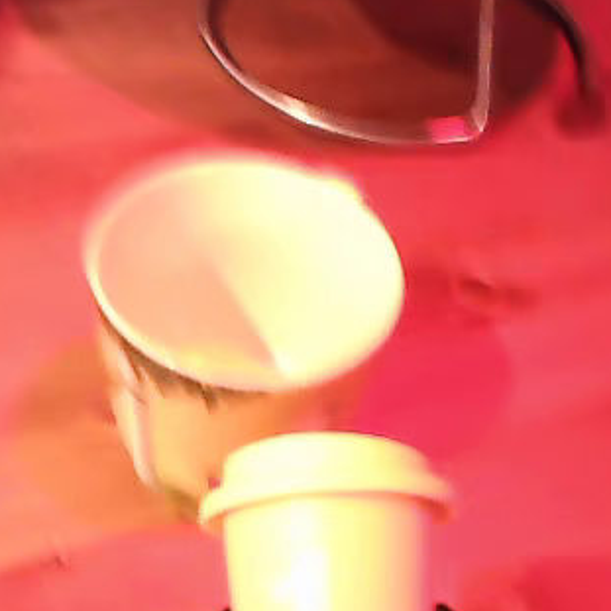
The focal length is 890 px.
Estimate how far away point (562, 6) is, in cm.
48.1
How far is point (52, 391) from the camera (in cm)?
29.7
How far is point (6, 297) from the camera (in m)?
0.318
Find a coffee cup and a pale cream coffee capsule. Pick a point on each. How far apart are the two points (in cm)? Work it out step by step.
Coffee cup: at (242, 293), depth ≈ 28.3 cm
Pale cream coffee capsule: at (327, 588), depth ≈ 11.2 cm
Offset in the image plane ≈ 6.6 cm
Depth offset = 28.3 - 11.2 = 17.1 cm
Distance = sqrt(offset in the image plane^2 + depth offset^2) = sqrt(6.6^2 + 17.1^2) = 18.3 cm
